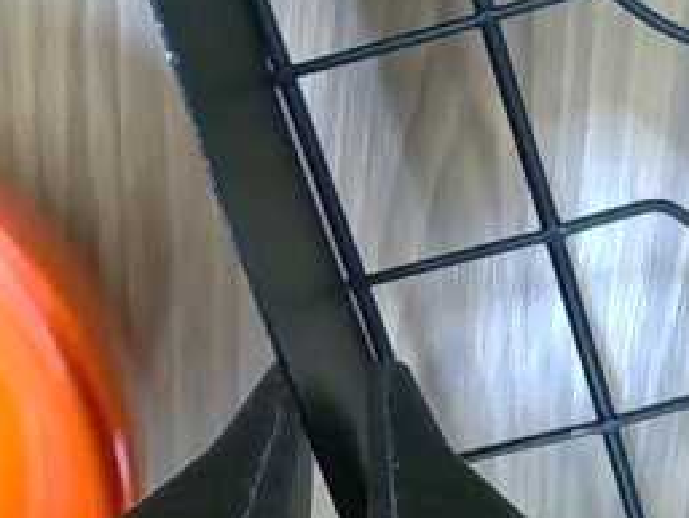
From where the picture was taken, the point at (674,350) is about 8.0 in away.
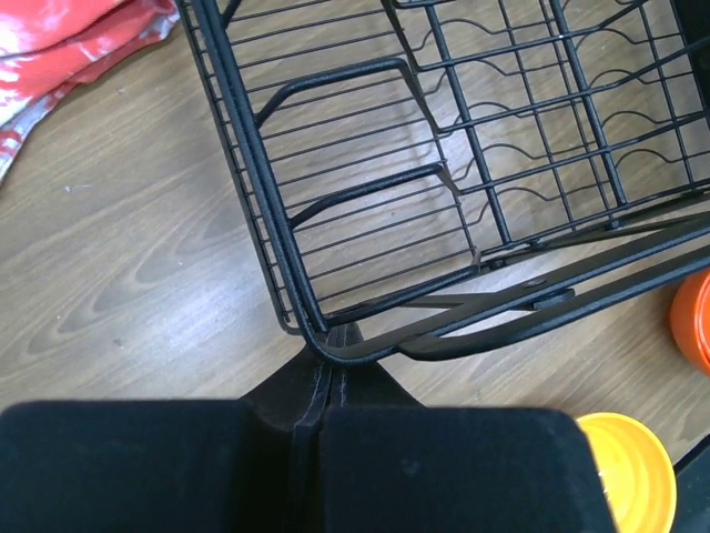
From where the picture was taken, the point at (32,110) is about 11.6 in away.
